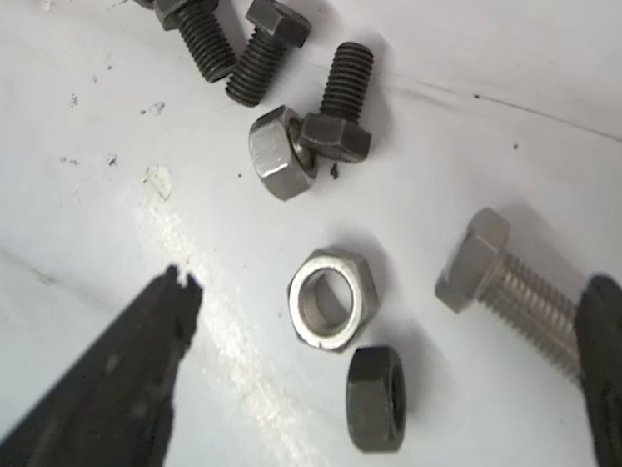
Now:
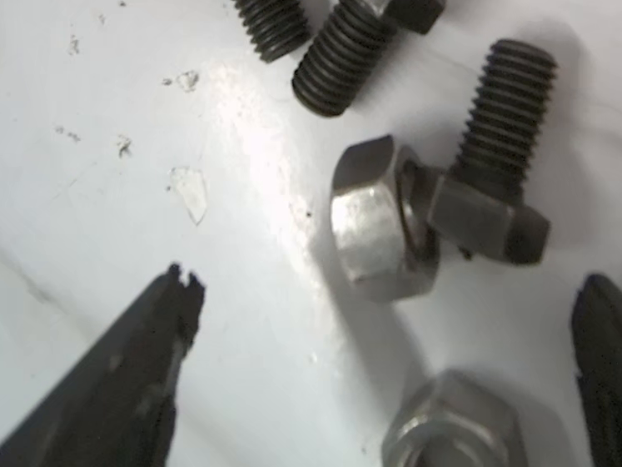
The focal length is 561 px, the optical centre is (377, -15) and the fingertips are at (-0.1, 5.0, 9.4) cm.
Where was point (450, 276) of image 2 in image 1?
[325, 187]
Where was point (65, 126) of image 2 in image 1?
[67, 156]
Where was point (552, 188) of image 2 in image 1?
[374, 121]
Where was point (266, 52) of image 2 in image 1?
[208, 72]
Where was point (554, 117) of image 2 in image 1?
[374, 84]
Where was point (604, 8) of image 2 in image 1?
[398, 23]
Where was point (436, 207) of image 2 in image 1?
[305, 126]
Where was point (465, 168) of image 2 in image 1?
[324, 110]
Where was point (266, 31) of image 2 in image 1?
[208, 60]
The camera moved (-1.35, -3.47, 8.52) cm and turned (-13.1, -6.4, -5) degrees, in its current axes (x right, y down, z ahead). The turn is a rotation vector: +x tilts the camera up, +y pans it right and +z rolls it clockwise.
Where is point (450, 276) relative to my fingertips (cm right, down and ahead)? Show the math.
Match in image 1: (325, 187)
Lens distortion: small
Without the rotation = (325, 187) rotated by (13.1, 6.4, 5) degrees = (378, 48)
Disparity in y = 48 - 276 = -228 px
Pixels from centre = 48 - (-15) = 63 px
Depth = (focal length · move down - pixels from centre · move ahead) / disparity = (561 · (-3.47) - 63 · 8.52) / (-228) = (-1946.67 - 536.76) / (-228) = -2483.43 / (-228) = 10.9 cm
Right of the camera ≈ 1.4 cm
Down from the camera ≈ 5.3 cm
From the fingertips = (right, down, depth) - fingertips = (1.4, 5.3, 10.9) - (-0.1, 5.0, 9.4) = (1.5, 0.3, 1.5) cm
Between the fingers? maybe
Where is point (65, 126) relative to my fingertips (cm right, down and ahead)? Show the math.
Match in image 1: (67, 156)
Lens distortion: small
Without the rotation = (67, 156) rotated by (13.1, 6.4, 5) degrees = (147, -5)
Disparity in y = -5 - 126 = -131 px
Pixels from centre = -5 - (-15) = 10 px
Depth = (focal length · move down - pixels from centre · move ahead) / disparity = (561 · (-3.47) - 10 · 8.52) / (-131) = (-1946.67 - 85.2) / (-131) = -2031.87 / (-131) = 15.5 cm
Right of the camera ≈ -8.6 cm
Down from the camera ≈ 3.7 cm
From the fingertips = (right, down, depth) - fingertips = (-8.6, 3.7, 15.5) - (-0.1, 5.0, 9.4) = (-8.5, -1.3, 6.1) cm
Between the fingers? no
